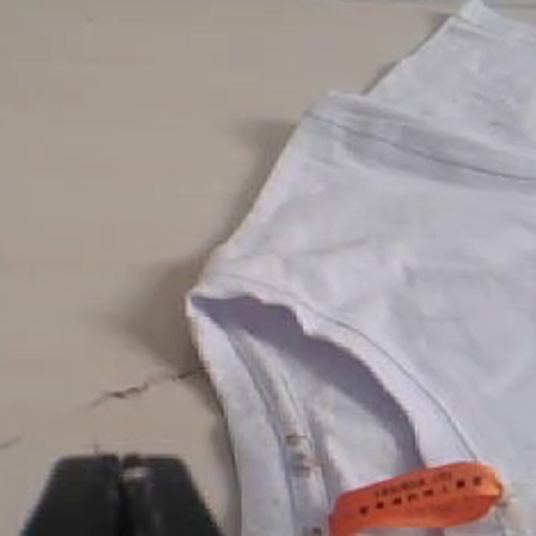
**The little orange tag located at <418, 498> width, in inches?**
0.6 in

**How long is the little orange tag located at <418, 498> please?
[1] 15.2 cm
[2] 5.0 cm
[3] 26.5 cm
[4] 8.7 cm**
2

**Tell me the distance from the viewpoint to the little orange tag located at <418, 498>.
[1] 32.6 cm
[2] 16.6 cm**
1

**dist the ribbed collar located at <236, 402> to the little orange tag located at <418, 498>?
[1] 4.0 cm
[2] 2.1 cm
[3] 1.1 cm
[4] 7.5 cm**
4

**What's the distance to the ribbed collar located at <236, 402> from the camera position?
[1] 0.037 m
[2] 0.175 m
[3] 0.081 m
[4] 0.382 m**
4

